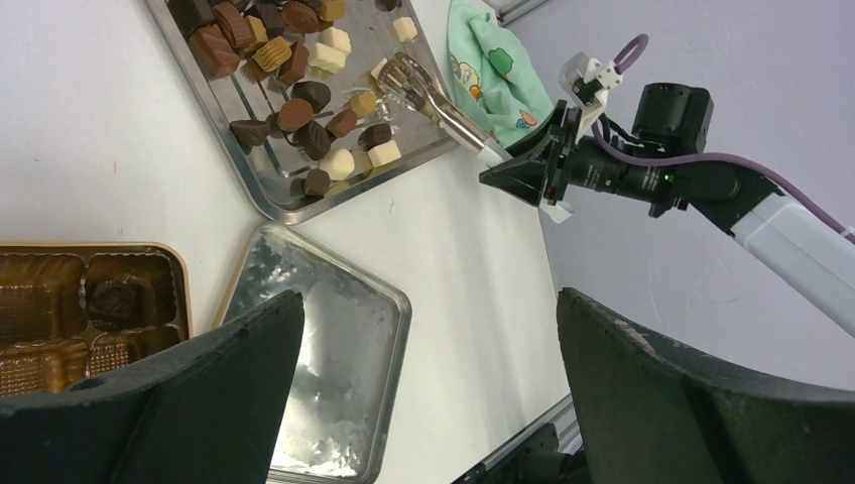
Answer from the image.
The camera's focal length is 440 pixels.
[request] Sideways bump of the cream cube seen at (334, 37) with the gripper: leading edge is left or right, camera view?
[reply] Left
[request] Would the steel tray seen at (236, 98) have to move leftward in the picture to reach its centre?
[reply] No
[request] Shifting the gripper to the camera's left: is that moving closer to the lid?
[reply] Yes
